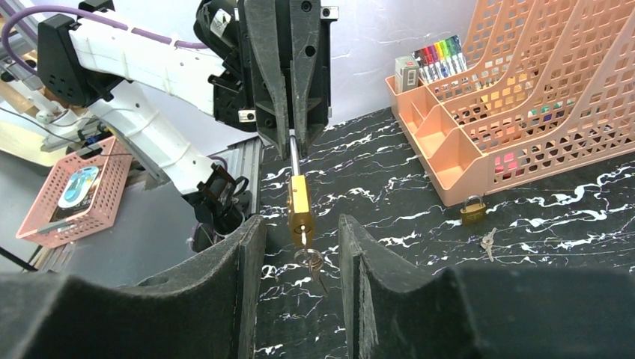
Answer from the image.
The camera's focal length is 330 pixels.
depth from camera for the spot at pixel column 363, row 282
Measure in millimeters. Leave out the unit.
Answer: 79
What's the length of the vector from the spot at pixel column 77, row 108 to the spot at pixel column 144, row 271? Measure in millimeters. Leave out the unit.
Answer: 924
What is the depth value of the spot at pixel column 31, row 308? Measure in millimeters. Leave out the unit.
Answer: 31
Tell me how far it is between the spot at pixel column 363, row 282 and the spot at pixel column 168, row 181. Measure in millimeters. Leave out the unit.
Answer: 909
Estimate depth: the spot at pixel column 168, row 181. Measure in millimeters. Leave out the unit.
Answer: 885
Please compute the straight-line distance between the spot at pixel column 31, row 308 and the spot at pixel column 159, row 173. Measure in millimeters. Leave out the unit.
Answer: 944
Where along the depth axis is the spot at pixel column 159, row 173, counting from the camera? Measure in millimeters. Leave out the unit.
Answer: 883
Is the separation between the spot at pixel column 73, row 43 and the camera under 260 millimetres? Yes or no?
Answer: no
